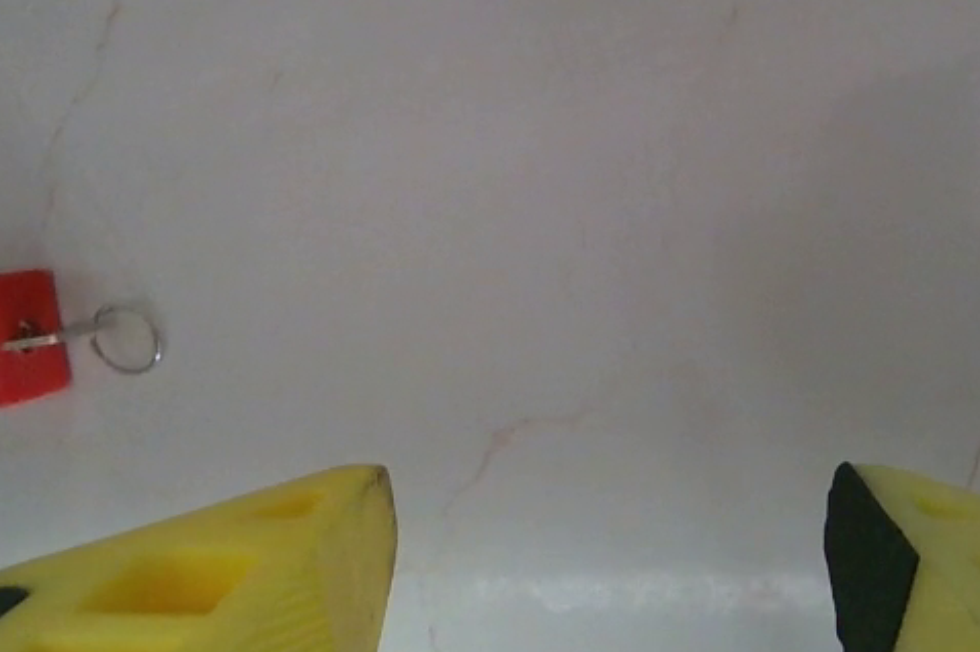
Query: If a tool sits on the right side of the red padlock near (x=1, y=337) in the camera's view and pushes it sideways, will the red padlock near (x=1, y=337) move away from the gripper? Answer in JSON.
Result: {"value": "yes"}
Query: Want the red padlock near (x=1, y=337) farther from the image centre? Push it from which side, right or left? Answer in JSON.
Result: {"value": "right"}
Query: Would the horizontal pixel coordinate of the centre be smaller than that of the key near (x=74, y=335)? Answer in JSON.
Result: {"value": "no"}
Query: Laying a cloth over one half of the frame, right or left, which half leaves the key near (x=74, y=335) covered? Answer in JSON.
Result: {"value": "left"}
